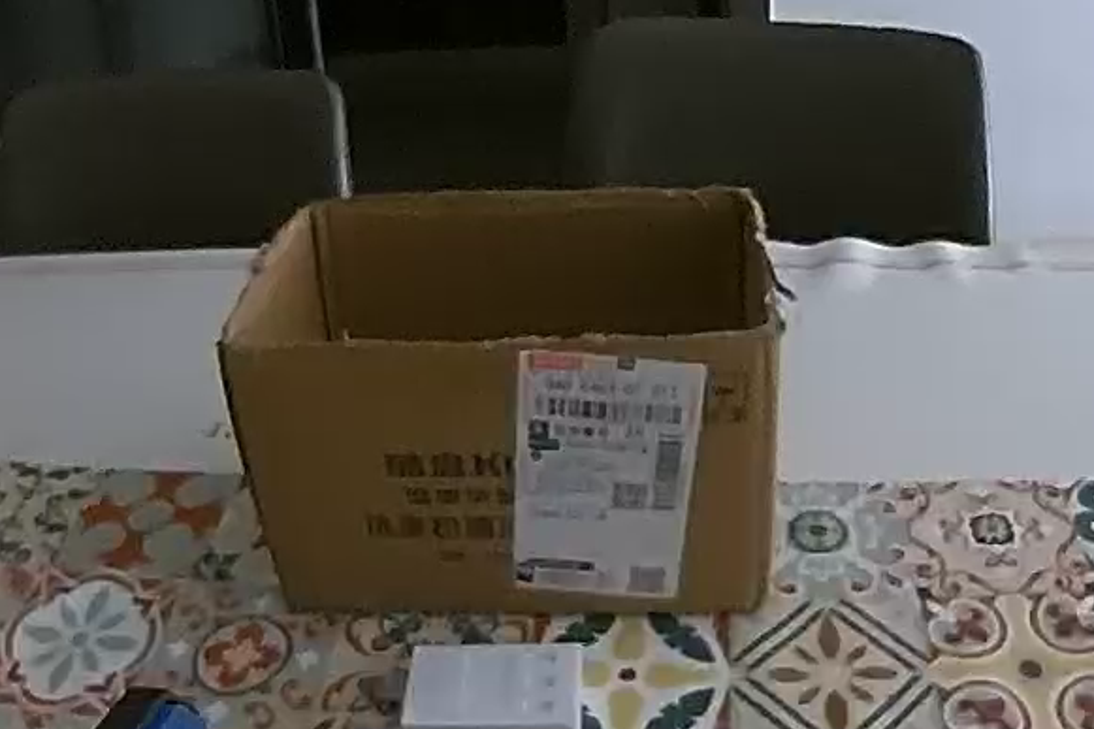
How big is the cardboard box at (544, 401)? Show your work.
Real span ≈ 22.6 cm
Endpoints: (230, 401), (776, 401)
Span in pixels = 776 - 230 = 546 px
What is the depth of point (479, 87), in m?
3.420
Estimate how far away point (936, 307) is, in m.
0.793
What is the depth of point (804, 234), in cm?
102.6
